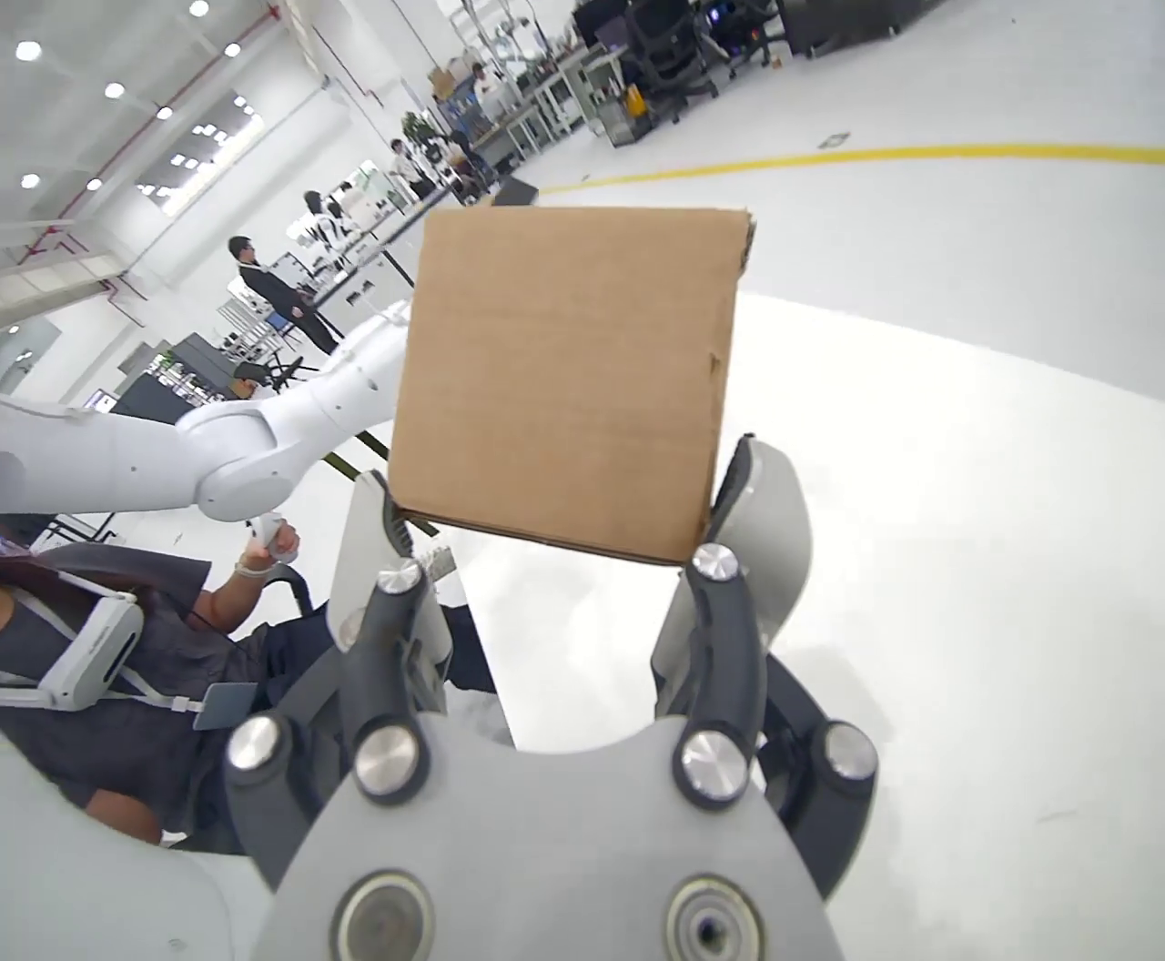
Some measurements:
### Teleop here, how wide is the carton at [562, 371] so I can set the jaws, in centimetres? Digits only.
7.7

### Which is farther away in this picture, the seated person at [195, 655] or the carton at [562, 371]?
seated person

